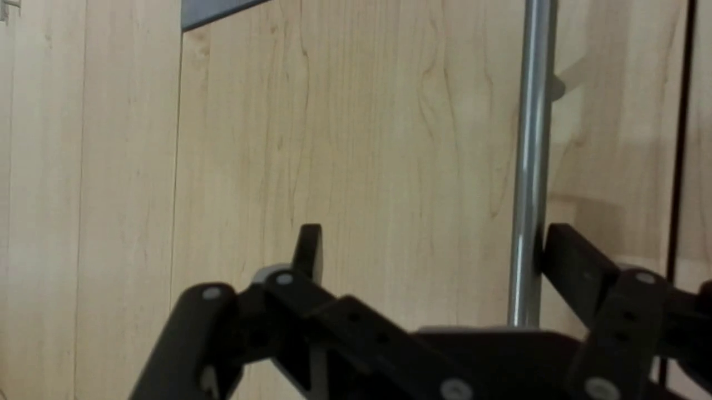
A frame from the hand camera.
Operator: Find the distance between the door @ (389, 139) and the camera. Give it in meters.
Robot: 0.239 m
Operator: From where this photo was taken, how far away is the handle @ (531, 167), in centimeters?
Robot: 15.1 cm
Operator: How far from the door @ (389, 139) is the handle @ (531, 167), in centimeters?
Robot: 10.2 cm
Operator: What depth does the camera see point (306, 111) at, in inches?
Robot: 11.1 in
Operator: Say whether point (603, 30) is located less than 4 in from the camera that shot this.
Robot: no
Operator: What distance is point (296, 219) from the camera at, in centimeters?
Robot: 28.7 cm
